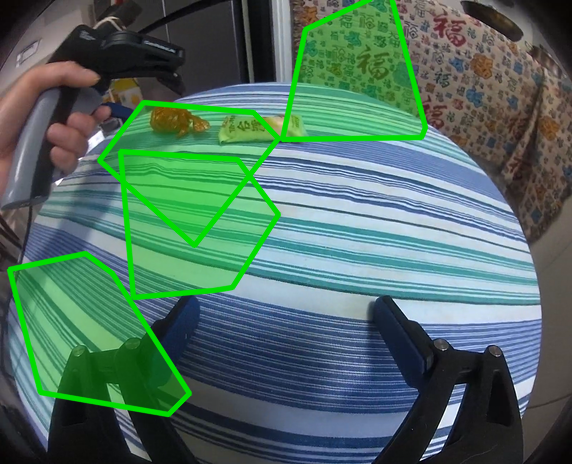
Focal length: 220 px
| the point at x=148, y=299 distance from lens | 12 cm |
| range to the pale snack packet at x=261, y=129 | 20 cm |
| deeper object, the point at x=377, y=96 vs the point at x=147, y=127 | the point at x=377, y=96 |
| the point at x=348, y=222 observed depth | 15 cm |
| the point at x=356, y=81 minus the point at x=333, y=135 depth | 39 cm |
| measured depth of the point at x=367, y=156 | 20 cm |
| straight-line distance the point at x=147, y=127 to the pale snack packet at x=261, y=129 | 24 cm |
